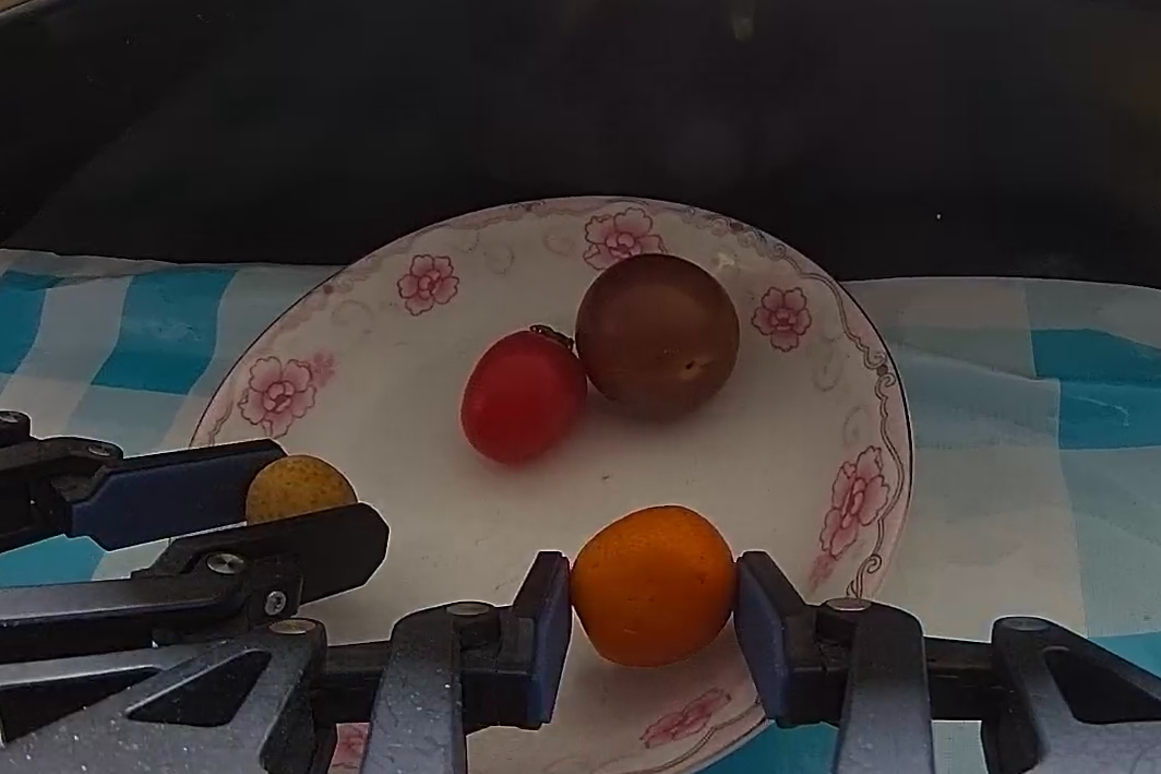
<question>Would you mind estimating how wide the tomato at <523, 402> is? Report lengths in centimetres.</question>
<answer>2.8 cm</answer>
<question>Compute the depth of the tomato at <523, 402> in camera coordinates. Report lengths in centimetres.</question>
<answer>19.4 cm</answer>
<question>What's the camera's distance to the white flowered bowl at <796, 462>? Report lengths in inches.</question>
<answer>7.4 in</answer>
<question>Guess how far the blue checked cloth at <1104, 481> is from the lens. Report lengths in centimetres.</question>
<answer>18.2 cm</answer>
